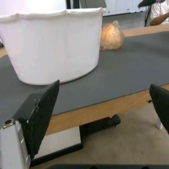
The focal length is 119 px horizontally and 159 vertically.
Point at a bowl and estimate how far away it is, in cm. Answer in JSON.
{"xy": [51, 46], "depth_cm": 21.1}
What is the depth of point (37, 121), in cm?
9.0
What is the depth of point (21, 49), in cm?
21.5
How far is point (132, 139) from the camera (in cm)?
117.7
